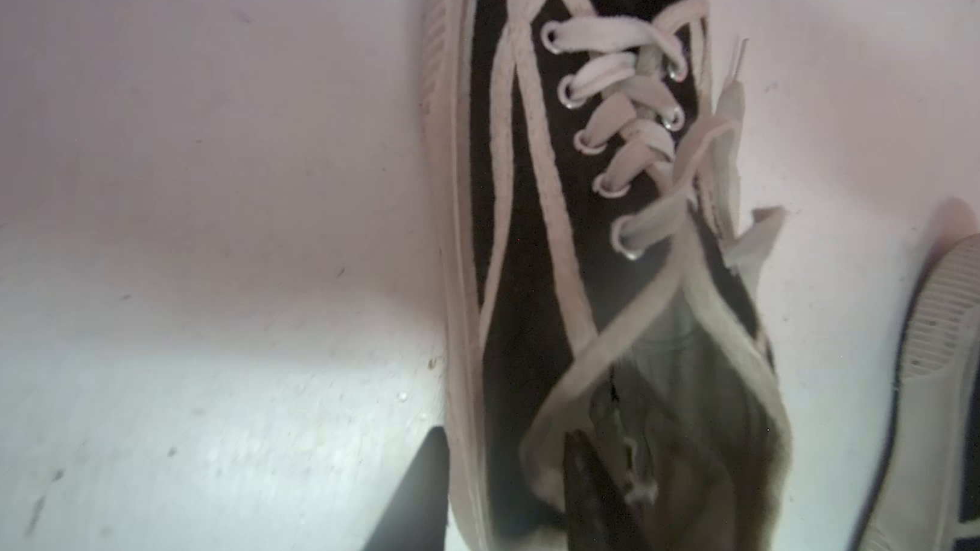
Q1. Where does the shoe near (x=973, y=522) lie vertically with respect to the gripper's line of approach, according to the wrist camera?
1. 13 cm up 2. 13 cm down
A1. 2

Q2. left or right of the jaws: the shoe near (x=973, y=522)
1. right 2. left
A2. 1

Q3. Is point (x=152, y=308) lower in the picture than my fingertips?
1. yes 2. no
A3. 2

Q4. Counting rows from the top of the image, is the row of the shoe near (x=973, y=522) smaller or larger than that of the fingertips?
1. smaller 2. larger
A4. 2

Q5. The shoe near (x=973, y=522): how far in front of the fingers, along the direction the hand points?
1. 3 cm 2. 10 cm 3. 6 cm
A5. 3

